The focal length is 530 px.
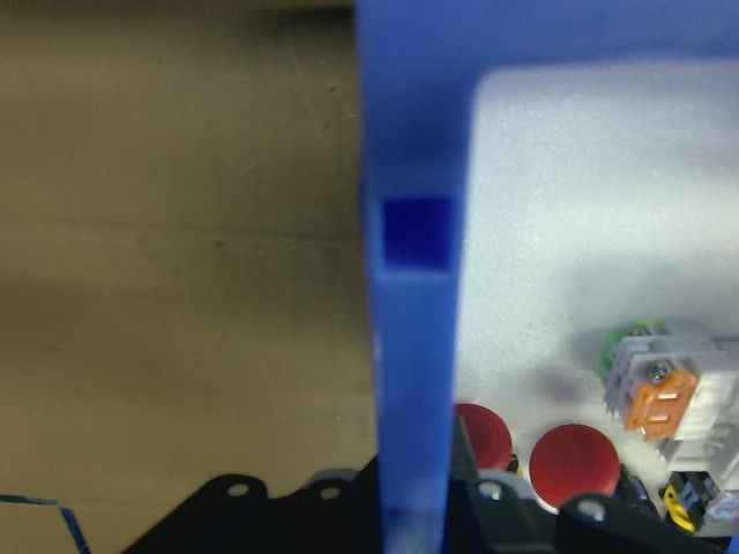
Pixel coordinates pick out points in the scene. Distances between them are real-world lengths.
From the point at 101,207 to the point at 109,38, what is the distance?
8.3 cm

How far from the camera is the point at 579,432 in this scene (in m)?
0.232

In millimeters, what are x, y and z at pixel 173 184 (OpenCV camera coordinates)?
(-99, -46, 263)

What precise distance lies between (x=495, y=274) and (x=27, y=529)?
438 millimetres

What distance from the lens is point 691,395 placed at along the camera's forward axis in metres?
0.205

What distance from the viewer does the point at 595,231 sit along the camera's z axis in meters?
0.199

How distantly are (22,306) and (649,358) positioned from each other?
1.057 feet

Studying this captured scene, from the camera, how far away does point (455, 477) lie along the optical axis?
0.120 metres

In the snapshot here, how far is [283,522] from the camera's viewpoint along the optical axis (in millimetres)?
98

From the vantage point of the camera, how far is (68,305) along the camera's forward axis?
0.303m

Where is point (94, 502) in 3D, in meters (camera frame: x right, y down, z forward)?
(-0.211, 0.170, 0.401)

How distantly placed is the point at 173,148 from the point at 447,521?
212 mm

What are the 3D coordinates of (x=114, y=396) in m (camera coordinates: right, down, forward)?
(-0.165, 0.076, 0.340)

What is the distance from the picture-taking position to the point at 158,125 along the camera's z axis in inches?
9.74

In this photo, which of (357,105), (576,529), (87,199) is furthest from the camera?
(87,199)

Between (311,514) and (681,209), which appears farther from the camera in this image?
(681,209)

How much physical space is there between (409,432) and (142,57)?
211 millimetres

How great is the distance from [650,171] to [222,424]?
289mm

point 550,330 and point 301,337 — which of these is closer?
point 550,330

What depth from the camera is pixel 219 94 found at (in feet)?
0.784

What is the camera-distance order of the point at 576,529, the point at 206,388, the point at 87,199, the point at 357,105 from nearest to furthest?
the point at 576,529
the point at 357,105
the point at 87,199
the point at 206,388

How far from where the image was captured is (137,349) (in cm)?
31.9

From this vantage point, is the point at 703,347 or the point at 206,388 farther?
the point at 206,388
